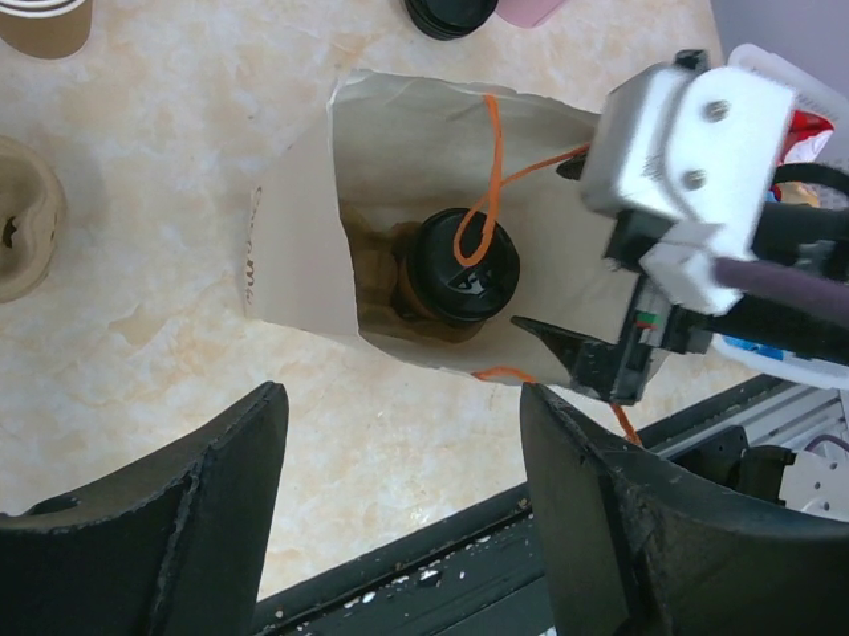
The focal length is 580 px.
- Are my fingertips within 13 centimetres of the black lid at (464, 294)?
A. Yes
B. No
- B
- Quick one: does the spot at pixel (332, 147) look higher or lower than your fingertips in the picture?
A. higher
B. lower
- A
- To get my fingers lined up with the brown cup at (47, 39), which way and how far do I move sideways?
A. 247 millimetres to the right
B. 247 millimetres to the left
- B
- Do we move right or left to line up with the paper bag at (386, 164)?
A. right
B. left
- B
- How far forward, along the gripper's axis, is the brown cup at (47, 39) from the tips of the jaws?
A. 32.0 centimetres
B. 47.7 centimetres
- A
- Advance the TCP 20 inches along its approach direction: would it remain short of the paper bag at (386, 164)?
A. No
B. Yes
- A
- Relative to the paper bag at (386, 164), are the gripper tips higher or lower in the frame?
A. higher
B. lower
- B
